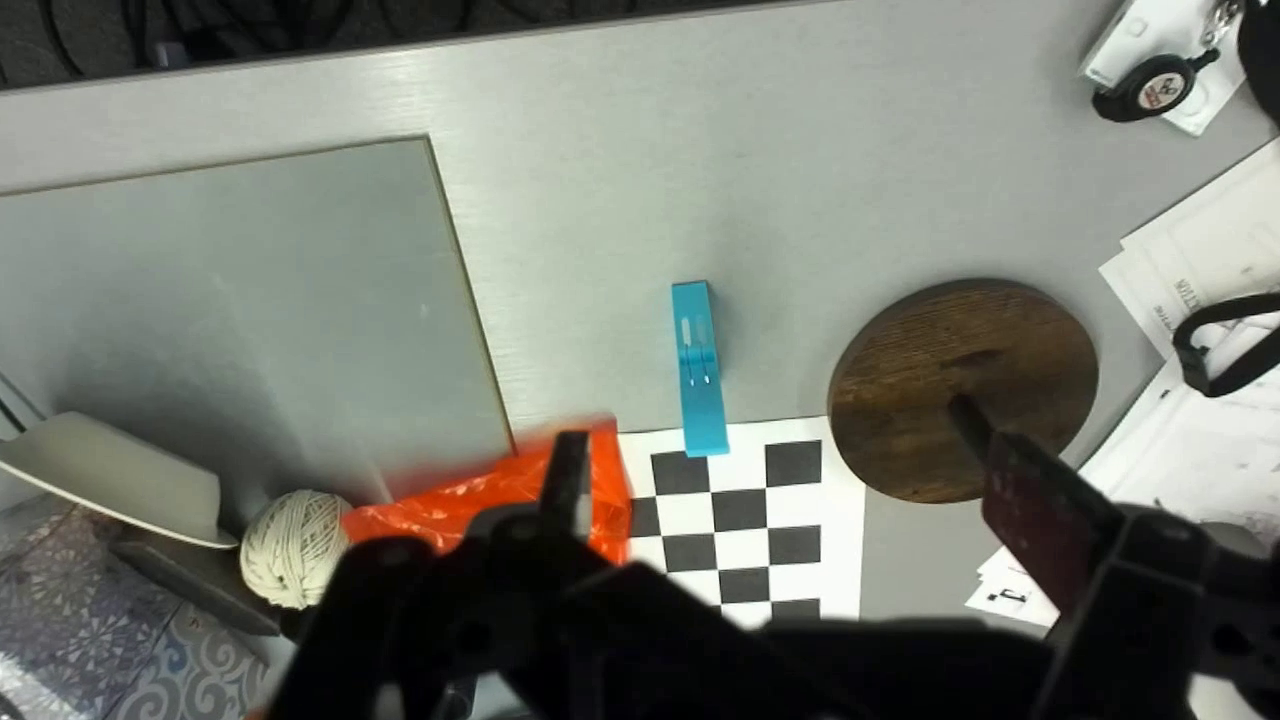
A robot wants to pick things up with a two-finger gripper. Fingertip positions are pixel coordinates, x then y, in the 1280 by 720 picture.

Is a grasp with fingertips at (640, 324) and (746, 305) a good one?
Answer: No

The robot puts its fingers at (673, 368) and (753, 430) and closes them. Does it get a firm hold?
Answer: Yes

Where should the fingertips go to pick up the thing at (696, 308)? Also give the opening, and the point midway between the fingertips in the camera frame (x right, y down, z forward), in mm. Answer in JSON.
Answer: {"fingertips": [[668, 411], [738, 399]], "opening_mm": 38, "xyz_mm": [33, 23, 395]}

